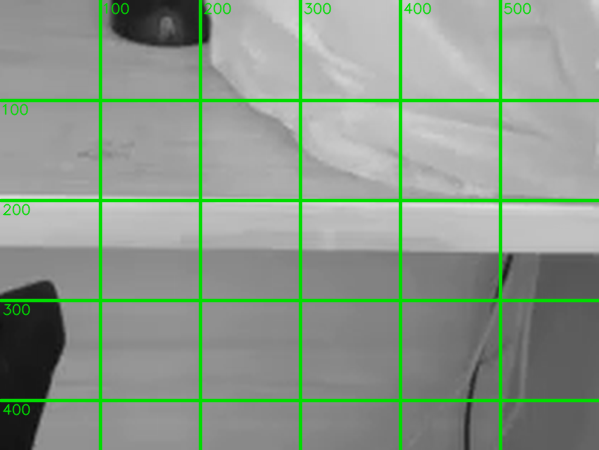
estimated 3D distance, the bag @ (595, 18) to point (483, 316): 62.8cm
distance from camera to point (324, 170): 31.8cm
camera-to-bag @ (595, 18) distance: 22.0cm
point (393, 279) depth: 80.7cm
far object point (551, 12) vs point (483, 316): point (483, 316)
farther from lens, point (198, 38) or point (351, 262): point (351, 262)
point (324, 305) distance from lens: 81.8cm
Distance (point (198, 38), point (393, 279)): 43.9cm
